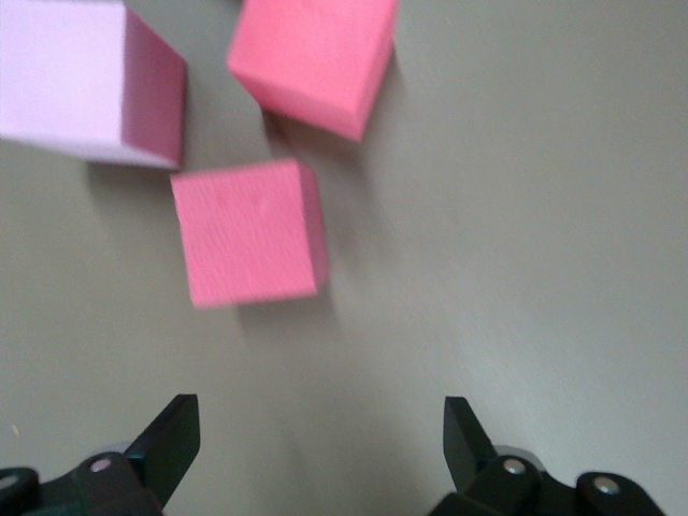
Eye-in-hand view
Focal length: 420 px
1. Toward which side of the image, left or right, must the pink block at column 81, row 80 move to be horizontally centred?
right
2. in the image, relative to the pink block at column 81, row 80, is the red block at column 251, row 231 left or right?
right
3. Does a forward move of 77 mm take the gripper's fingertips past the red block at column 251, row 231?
Yes.
